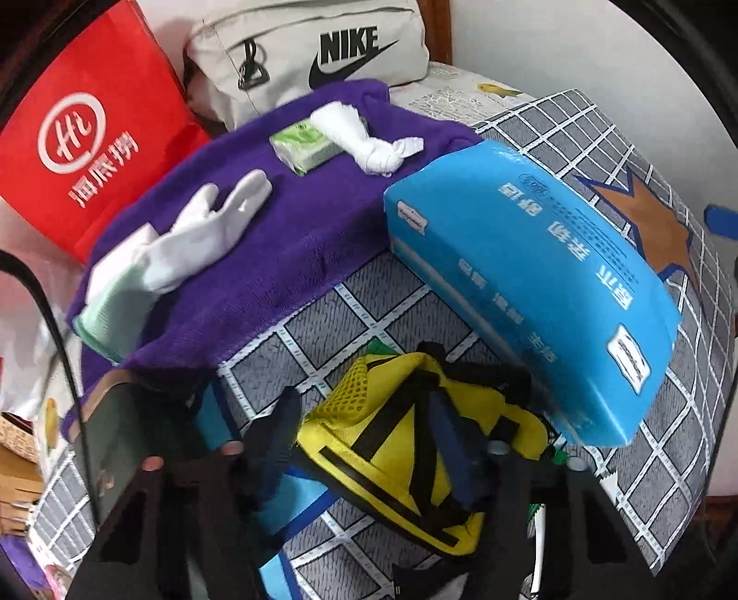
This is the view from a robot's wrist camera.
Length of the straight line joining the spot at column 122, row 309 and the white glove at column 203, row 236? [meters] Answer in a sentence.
I'd say 0.071 metres.
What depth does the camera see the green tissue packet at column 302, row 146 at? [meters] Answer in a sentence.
That's 0.194 metres.
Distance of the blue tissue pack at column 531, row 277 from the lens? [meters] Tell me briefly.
Looks like 0.094 metres.
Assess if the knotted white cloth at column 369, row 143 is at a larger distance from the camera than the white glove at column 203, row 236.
Yes.
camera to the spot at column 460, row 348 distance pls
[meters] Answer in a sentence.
I'd say 0.146 metres.
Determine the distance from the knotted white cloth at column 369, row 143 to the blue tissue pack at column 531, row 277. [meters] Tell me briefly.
Around 0.152 metres.
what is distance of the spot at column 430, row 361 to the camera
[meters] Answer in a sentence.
That's 0.123 metres.
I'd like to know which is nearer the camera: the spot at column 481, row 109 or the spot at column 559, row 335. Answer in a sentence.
I'd say the spot at column 559, row 335.
